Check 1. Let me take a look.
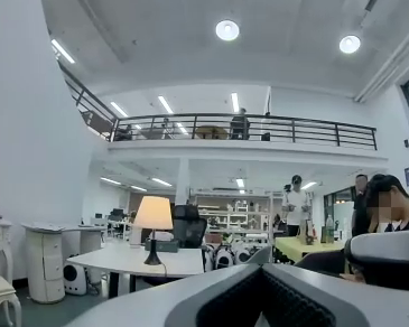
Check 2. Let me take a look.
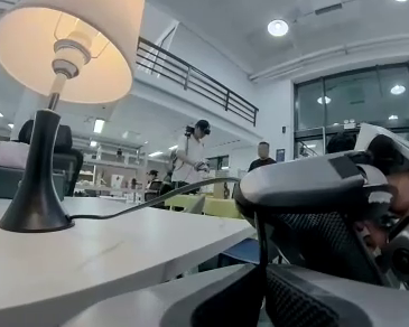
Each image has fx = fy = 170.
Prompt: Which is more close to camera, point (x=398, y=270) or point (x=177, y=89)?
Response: Point (x=398, y=270).

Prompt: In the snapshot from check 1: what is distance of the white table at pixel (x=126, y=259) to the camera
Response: 0.92 m.

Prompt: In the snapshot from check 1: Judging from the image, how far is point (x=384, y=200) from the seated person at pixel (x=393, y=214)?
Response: 0.09 m.

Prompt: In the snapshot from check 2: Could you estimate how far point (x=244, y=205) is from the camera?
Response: 0.10 m.

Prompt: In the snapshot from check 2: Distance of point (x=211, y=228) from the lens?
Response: 0.22 m.

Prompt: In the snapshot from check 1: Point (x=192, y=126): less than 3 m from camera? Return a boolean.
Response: False

